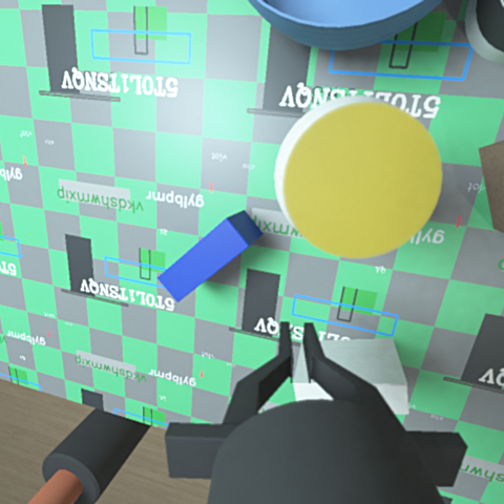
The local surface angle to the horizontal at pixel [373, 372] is 90°.
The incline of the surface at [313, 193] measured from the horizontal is 0°.
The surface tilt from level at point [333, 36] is 88°.
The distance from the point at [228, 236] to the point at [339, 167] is 0.159 m.
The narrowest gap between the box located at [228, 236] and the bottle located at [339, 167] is 0.052 m.
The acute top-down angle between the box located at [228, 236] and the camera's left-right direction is 41°.
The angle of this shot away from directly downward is 23°.
